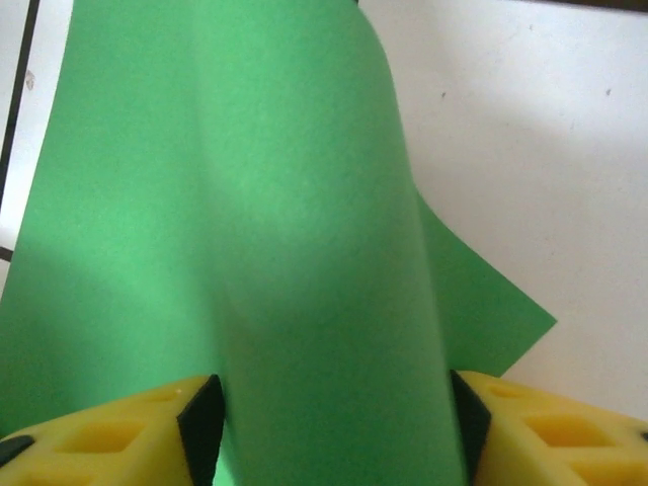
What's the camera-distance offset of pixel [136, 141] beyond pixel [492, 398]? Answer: 39mm more distance.
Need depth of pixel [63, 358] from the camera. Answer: Its depth is about 124mm.
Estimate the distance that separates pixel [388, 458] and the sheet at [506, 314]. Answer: Looks like 41mm.
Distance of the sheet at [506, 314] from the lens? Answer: Looks like 89mm.
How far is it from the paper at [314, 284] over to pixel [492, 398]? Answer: Looks like 40mm.
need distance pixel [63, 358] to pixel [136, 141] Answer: Estimated: 72mm.
